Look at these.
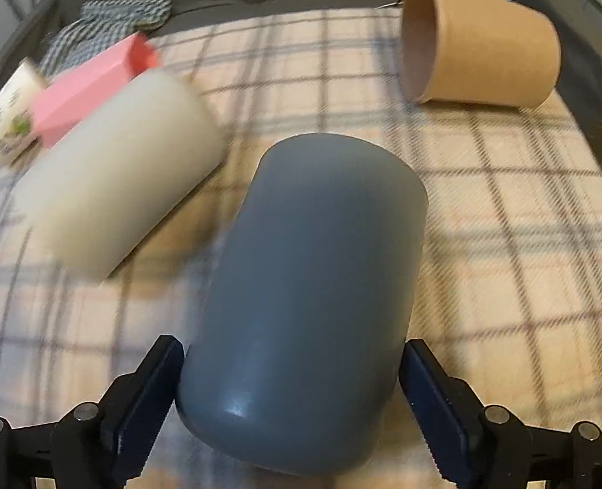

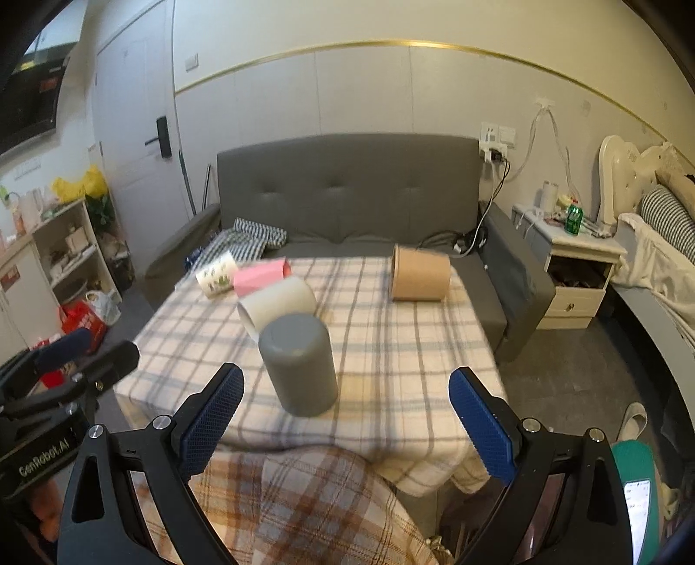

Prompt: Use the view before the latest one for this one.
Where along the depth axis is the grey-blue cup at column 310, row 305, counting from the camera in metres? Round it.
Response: 0.09 m or so.

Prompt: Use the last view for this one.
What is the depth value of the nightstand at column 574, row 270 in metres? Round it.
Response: Roughly 1.00 m.

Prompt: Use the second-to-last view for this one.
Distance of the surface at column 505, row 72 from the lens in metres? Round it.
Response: Estimated at 0.16 m.

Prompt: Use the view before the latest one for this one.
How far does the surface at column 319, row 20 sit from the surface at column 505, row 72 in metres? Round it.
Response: About 0.18 m apart.

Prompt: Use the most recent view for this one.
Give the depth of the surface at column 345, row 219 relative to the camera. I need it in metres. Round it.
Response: It's about 1.07 m away.

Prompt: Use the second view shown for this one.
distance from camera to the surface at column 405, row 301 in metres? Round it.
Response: 0.43 m or so.

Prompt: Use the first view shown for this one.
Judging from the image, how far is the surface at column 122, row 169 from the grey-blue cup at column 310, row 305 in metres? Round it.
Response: My estimate is 0.11 m.

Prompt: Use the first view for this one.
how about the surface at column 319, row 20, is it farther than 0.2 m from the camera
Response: yes

